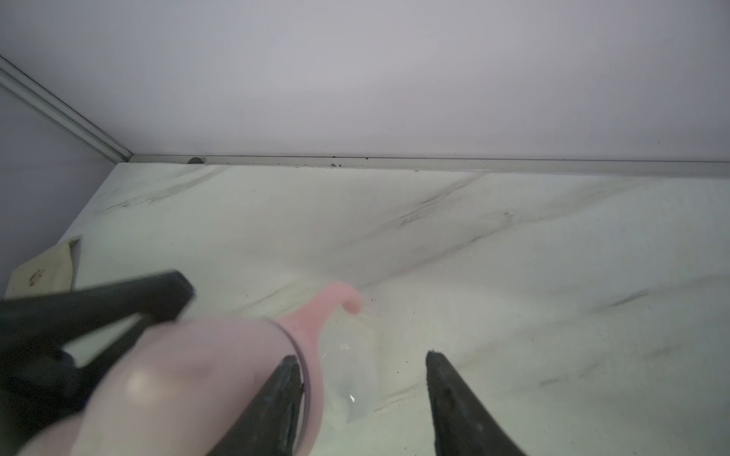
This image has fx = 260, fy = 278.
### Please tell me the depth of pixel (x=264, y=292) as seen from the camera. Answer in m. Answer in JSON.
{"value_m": 0.295}

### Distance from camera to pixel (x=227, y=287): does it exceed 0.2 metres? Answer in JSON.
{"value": true}

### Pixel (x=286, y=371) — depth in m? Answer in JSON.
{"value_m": 0.084}

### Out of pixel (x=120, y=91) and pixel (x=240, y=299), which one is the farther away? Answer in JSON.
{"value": "pixel (x=120, y=91)"}

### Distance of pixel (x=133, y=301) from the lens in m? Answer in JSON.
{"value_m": 0.100}

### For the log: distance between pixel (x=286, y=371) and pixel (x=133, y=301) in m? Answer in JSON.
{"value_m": 0.068}

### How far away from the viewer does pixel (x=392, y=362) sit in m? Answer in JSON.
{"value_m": 0.227}

